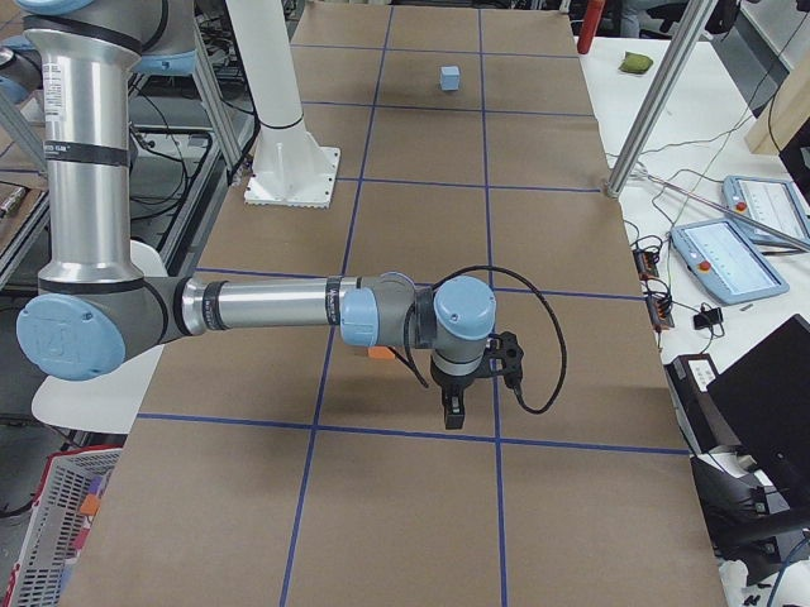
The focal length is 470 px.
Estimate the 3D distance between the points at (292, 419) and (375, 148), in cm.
95.0
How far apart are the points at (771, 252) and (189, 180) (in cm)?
254.7
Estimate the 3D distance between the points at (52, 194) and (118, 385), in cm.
114.2
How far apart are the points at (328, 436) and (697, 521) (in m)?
0.757
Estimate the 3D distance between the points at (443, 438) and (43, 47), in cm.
90.0
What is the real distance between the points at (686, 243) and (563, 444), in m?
0.828
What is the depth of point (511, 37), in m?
2.001
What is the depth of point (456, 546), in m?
0.890
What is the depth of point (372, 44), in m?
1.961
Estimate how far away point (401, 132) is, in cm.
162.6
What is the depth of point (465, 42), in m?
1.980
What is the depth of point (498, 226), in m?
1.367
